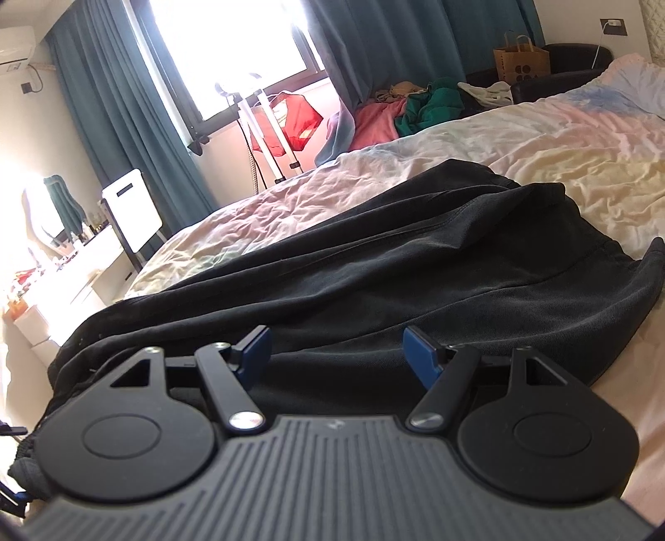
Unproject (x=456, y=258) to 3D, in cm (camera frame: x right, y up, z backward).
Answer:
(13.0, 0.2, -32.8)

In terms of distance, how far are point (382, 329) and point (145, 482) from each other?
26.3 centimetres

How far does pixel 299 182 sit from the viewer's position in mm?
742

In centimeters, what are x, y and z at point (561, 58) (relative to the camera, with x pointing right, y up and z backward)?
(122.3, 111.1, -109.8)

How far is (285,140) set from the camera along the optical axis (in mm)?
1427

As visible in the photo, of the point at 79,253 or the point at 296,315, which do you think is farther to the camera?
the point at 79,253

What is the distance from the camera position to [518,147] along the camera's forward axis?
1.701 ft

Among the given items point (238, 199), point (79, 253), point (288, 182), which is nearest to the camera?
point (288, 182)

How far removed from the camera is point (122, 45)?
128.8 centimetres

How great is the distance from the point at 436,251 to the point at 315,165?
4.482 ft

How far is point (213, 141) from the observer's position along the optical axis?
1796mm

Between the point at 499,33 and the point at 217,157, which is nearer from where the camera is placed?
the point at 499,33

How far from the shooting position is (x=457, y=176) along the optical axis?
455mm

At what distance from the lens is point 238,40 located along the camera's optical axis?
1.536 m

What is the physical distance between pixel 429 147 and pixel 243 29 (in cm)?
167.9

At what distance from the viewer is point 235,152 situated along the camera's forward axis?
1836 mm

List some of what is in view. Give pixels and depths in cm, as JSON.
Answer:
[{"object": "white chair", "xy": [132, 207], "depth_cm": 134.1}, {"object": "bed", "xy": [561, 150], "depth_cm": 44.7}, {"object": "red garment", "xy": [290, 120], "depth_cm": 138.5}]

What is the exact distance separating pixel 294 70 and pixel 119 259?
1734mm
